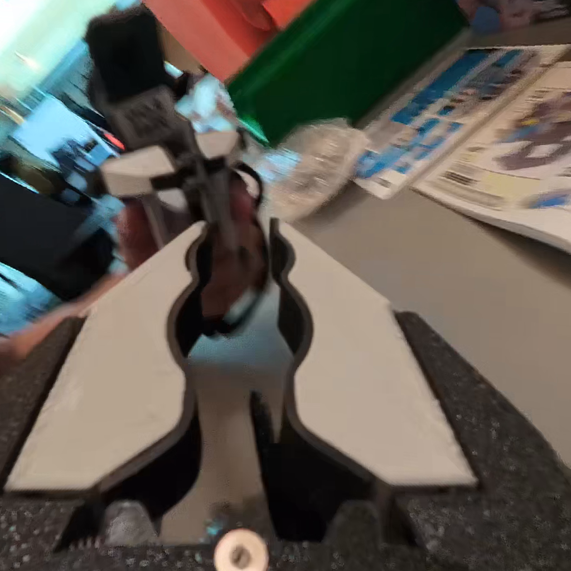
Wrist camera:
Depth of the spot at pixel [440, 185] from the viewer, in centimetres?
Approx. 32.0 centimetres.

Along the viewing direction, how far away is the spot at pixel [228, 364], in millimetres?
Approx. 342 millimetres.

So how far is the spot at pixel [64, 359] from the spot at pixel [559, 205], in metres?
Approx. 0.230 metres.

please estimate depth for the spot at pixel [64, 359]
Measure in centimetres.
Approx. 8.1 centimetres.

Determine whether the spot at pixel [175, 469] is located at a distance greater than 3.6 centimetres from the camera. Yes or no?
Yes.

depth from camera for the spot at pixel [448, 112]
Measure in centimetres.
Approx. 38.5 centimetres.

